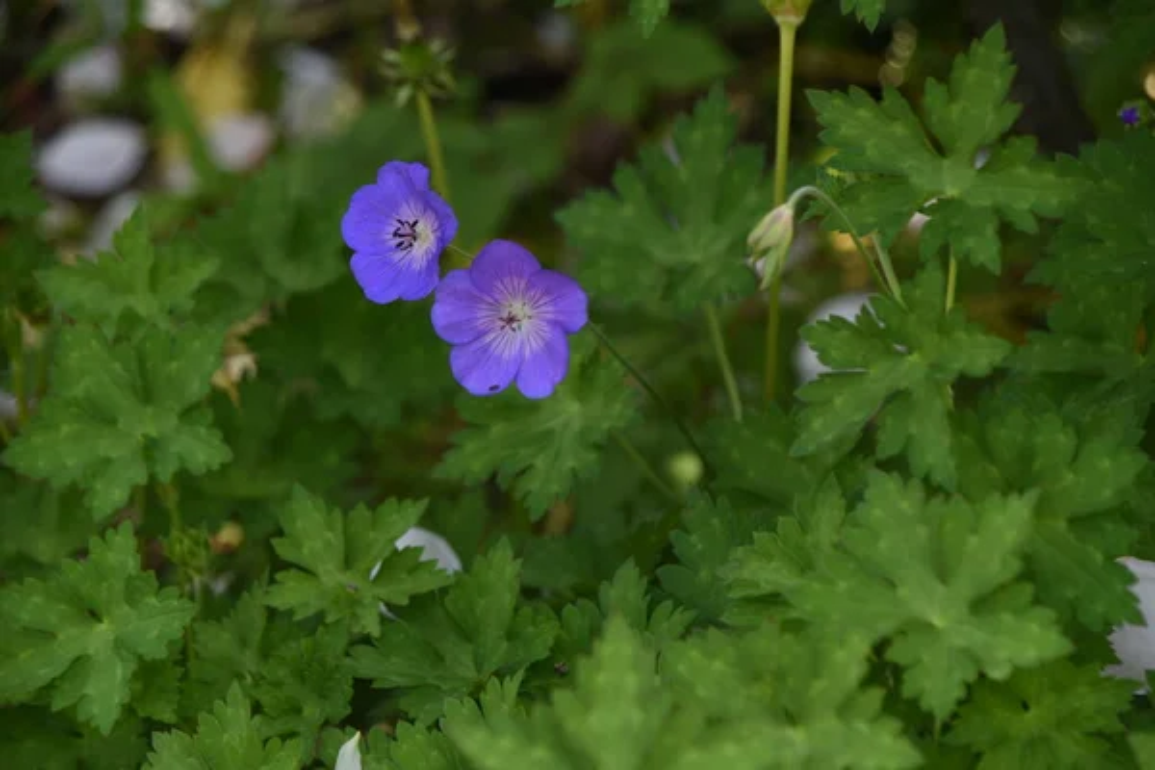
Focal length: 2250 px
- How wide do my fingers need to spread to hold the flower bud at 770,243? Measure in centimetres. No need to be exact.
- It measures about 1 centimeter.
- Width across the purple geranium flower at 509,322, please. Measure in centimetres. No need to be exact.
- Close to 4 centimeters.
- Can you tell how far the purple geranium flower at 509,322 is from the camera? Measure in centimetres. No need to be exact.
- It's roughly 56 centimeters from the lens.
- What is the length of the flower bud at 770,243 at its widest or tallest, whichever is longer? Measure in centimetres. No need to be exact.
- 2 centimeters end to end.
